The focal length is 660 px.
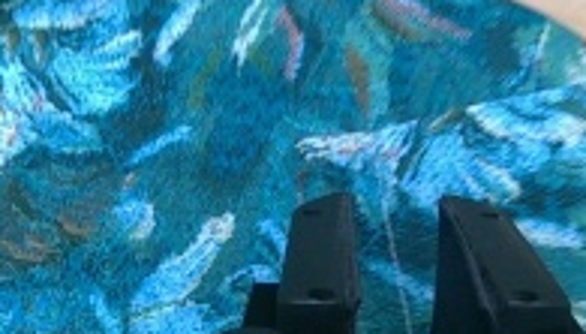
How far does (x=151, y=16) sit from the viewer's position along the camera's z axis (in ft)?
0.57

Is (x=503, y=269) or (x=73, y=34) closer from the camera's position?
(x=503, y=269)

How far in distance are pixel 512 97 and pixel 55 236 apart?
0.11 m

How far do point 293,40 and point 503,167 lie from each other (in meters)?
0.06

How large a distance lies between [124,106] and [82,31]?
1.01 inches

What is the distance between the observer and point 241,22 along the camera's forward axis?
0.17 m

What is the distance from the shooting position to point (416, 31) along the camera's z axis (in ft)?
0.52

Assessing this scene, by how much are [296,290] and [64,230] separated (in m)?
0.08

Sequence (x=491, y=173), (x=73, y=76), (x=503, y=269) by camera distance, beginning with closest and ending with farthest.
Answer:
(x=503, y=269), (x=491, y=173), (x=73, y=76)

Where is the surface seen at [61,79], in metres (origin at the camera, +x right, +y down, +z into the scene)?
(-0.056, -0.021, 0.166)

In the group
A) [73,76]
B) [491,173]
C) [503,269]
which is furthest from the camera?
[73,76]

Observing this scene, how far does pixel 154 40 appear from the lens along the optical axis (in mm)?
171

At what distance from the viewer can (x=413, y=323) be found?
0.13 metres

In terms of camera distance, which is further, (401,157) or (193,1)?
(193,1)

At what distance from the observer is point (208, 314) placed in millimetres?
135

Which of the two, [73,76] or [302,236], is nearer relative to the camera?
[302,236]

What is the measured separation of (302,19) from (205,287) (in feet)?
0.23

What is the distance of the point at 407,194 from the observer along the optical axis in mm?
148

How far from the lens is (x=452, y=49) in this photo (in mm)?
157

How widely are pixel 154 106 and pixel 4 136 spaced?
0.04 metres

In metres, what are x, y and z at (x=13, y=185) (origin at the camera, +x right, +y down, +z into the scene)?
(-0.062, 0.004, 0.151)

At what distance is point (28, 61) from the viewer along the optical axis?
0.17 meters

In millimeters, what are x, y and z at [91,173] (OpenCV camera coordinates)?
(-46, 2, 153)
